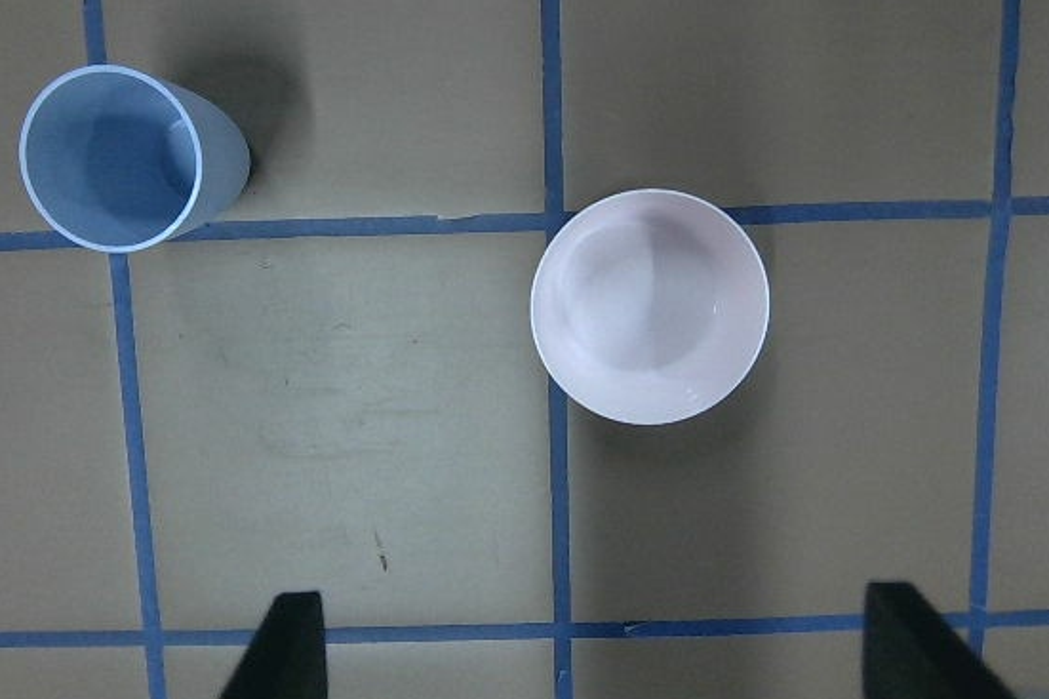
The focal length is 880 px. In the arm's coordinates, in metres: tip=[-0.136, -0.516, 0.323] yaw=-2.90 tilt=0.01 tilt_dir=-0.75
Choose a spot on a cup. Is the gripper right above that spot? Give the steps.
Cup: pixel (130, 160)
Going straight down, the gripper lands at: (550, 337)
Offset right in the picture ≈ -0.214 m
Offset up in the picture ≈ 0.096 m
Picture right, in the arm's axes = (cos(yaw), sin(yaw)) = (cos(-2.90), sin(-2.90)) = (-0.971, -0.239)
Picture up, in the arm's axes = (-sin(yaw), cos(yaw)) = (0.239, -0.971)
Move = offset right × picture right + offset up × picture up = -0.214 × (-0.971, -0.239) + 0.096 × (0.239, -0.971) = (0.231, -0.042) m
New position = tip + move = (-0.136, -0.516) + (0.231, -0.042) = (0.095, -0.558) m
Distance to move = √(0.231² + (-0.042)²) = 0.235 m
Lined up (within 0.02 m)? 0.235 ≥ 0.02, so no
